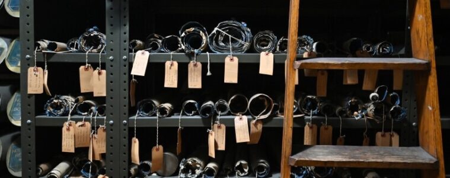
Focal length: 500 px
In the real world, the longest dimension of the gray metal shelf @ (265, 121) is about 3 ft.
